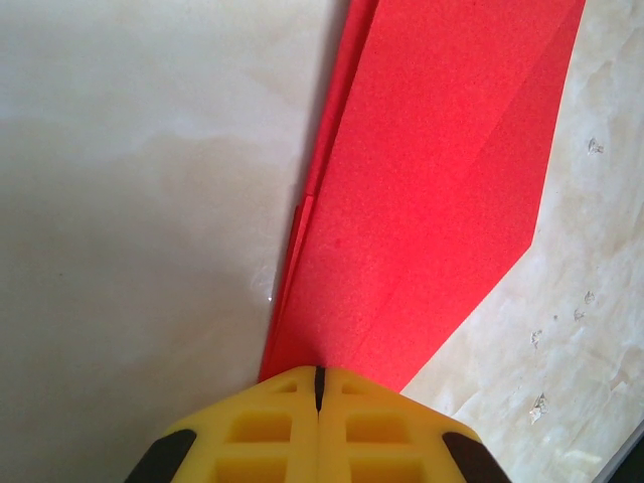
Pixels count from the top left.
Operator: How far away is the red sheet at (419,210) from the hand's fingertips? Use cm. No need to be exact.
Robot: 5 cm.
